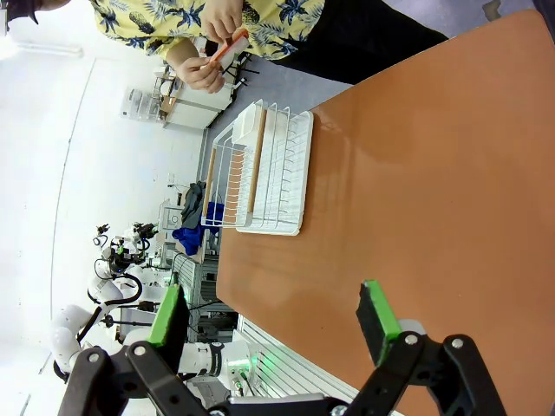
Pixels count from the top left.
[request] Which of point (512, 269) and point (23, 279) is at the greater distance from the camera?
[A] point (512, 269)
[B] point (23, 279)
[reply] [B]
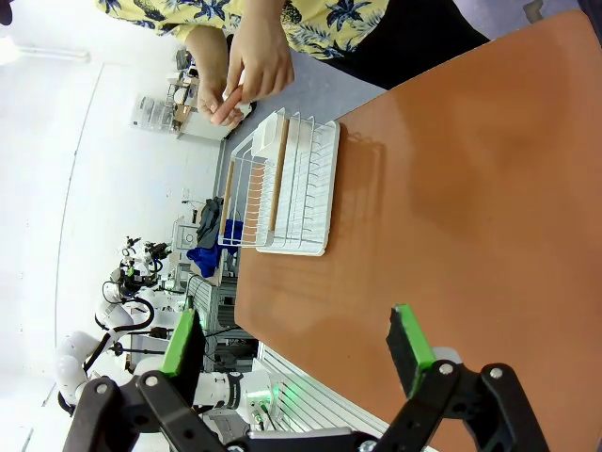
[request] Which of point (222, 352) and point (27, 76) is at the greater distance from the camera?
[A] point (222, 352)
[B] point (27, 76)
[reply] [B]
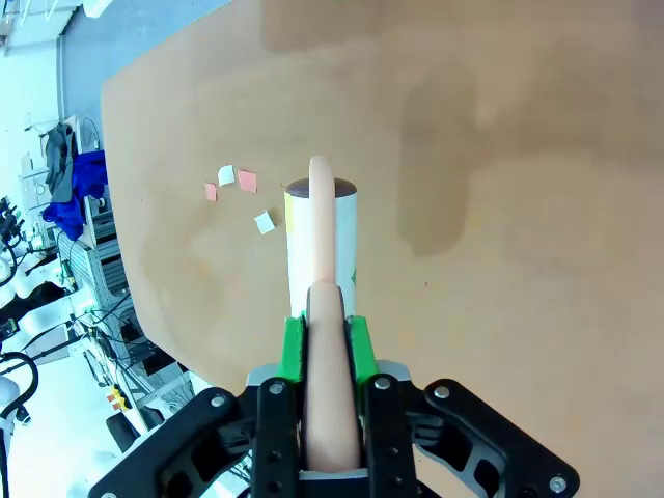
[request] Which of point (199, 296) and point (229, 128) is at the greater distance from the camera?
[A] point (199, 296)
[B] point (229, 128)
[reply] [A]
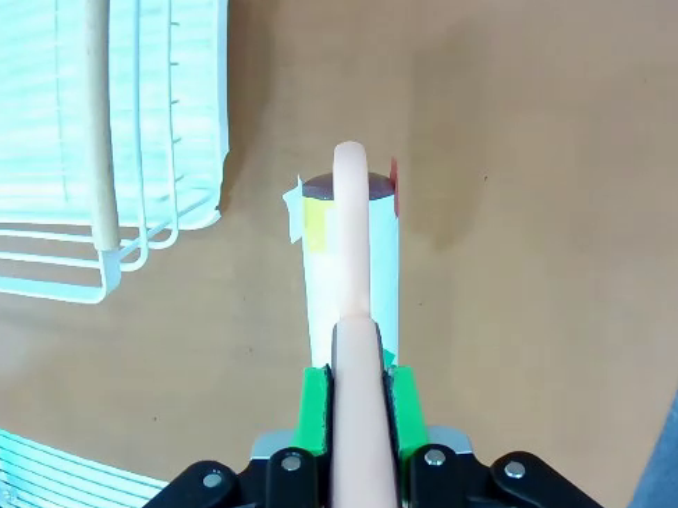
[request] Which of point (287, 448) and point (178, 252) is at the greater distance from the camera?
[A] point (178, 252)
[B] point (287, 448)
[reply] [A]
